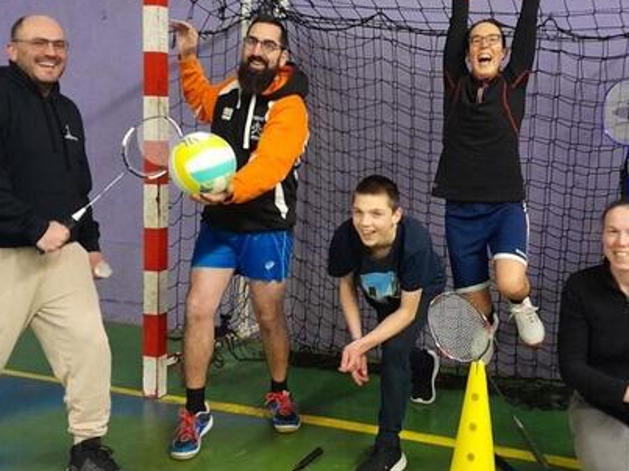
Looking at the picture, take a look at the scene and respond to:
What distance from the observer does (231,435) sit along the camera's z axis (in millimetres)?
3901

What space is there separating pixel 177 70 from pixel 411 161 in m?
1.82

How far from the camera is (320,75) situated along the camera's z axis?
510cm

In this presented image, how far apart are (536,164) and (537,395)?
1390 millimetres

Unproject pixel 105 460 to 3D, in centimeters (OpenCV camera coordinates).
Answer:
(-89, 96, 341)

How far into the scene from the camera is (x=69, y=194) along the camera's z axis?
3.34m

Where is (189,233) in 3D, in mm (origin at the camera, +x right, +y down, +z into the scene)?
(-888, -17, 5683)

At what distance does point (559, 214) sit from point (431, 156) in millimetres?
875

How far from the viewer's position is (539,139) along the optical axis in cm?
464

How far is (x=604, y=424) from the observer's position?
8.96ft

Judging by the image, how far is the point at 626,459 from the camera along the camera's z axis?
8.67 feet

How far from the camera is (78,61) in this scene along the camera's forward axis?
5.94m

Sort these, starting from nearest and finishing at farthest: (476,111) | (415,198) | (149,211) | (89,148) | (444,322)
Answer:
(444,322) → (476,111) → (149,211) → (415,198) → (89,148)

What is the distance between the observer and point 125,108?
5.84 m

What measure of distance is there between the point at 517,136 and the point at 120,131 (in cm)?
330

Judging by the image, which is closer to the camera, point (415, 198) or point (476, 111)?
point (476, 111)

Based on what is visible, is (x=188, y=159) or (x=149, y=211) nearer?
(x=188, y=159)

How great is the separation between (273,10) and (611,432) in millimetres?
3361

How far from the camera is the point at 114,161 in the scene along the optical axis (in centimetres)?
593

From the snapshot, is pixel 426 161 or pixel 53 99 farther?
pixel 426 161

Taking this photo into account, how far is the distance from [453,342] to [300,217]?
252cm

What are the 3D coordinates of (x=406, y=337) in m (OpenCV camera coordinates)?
(0.40, 0.45, 3.37)

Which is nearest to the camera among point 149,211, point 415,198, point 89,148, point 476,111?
point 476,111
